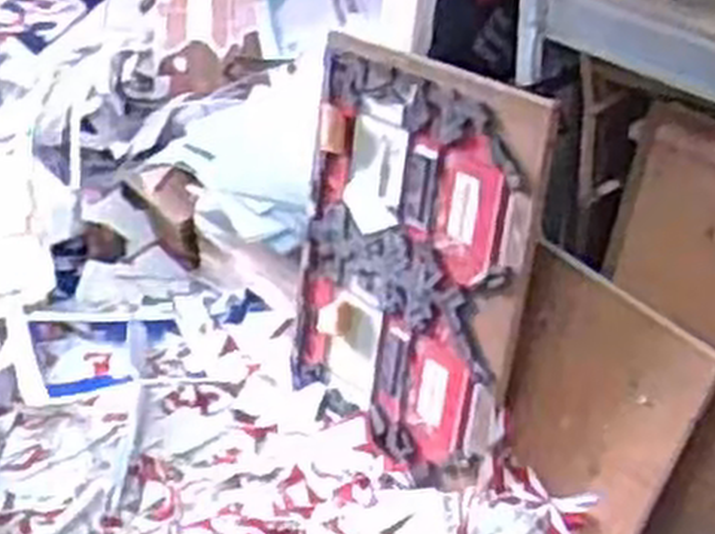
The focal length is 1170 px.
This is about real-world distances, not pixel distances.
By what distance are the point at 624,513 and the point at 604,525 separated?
41 millimetres

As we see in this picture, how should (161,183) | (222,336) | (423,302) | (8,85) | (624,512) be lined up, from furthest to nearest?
(8,85)
(161,183)
(222,336)
(423,302)
(624,512)

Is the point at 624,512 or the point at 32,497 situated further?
the point at 32,497

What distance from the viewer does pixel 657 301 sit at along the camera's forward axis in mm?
1478

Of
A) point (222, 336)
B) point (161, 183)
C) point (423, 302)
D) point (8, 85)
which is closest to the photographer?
point (423, 302)

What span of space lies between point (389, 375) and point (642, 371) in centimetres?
41.1

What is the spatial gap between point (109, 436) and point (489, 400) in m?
0.596

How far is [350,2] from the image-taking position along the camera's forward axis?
2.463m

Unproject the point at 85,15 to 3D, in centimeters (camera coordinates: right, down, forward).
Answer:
(-56.0, -51.6, 242.6)

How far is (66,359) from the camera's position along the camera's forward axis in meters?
1.911

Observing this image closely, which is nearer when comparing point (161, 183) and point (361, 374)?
point (361, 374)

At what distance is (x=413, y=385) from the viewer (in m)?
1.671

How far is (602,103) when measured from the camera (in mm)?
1603

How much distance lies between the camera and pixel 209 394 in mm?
1880

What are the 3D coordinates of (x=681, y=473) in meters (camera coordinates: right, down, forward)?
(0.409, 0.262, 1.475)

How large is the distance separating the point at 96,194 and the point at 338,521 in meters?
0.961

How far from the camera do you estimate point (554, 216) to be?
66.15 inches

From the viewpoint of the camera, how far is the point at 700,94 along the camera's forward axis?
4.533 feet

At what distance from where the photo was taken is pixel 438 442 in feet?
5.331

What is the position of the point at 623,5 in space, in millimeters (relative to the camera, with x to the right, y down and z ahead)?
(308, -303, 1386)

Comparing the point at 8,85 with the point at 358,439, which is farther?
the point at 8,85

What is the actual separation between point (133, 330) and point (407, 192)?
2.065ft

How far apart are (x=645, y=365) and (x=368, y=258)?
1.516ft
